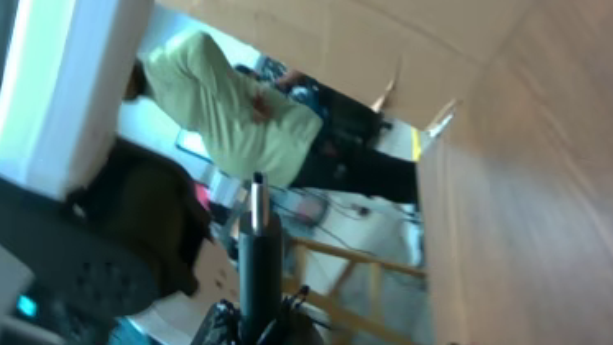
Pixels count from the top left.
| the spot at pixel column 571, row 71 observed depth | 60.1 centimeters |
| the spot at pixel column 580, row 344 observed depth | 44.0 centimeters |
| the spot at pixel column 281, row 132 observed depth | 176.1 centimeters |
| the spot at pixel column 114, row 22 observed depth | 23.4 centimeters |
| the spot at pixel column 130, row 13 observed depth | 23.8 centimeters |
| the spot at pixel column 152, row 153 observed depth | 35.5 centimeters |
